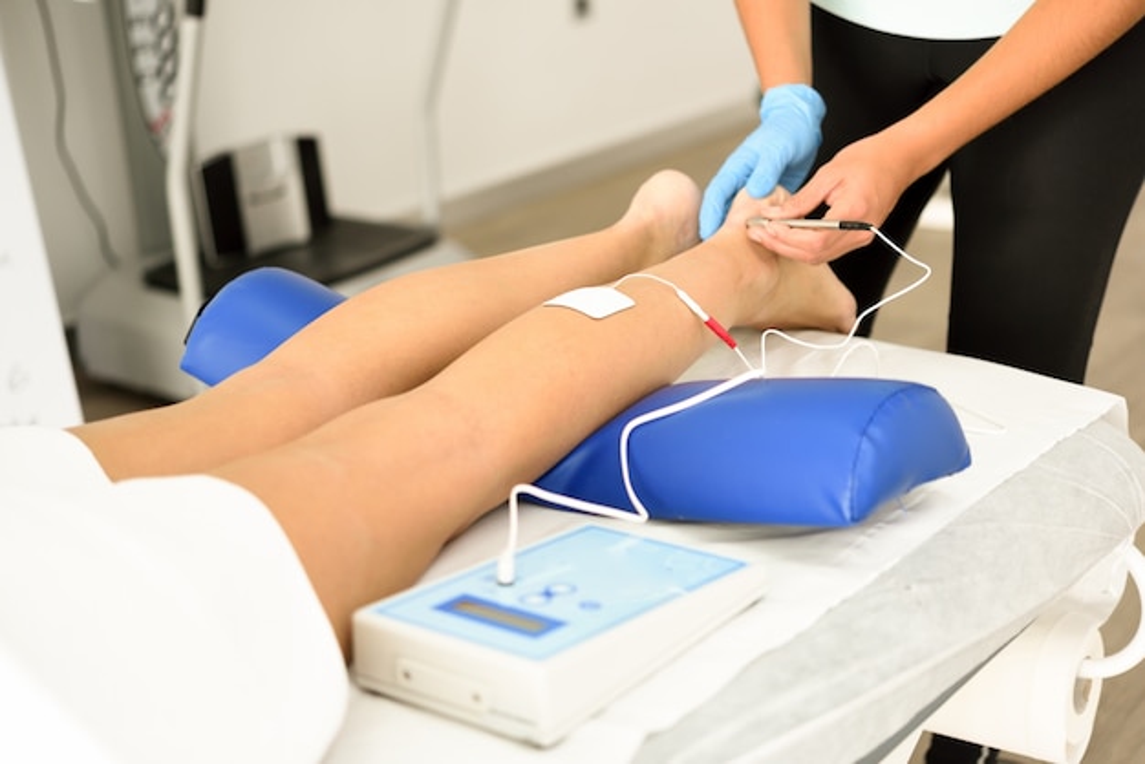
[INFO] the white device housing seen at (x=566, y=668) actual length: 0.25 m
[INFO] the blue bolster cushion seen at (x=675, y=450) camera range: 1.52 m
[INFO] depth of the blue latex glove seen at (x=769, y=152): 1.86 m
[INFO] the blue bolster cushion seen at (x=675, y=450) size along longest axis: 0.52 m
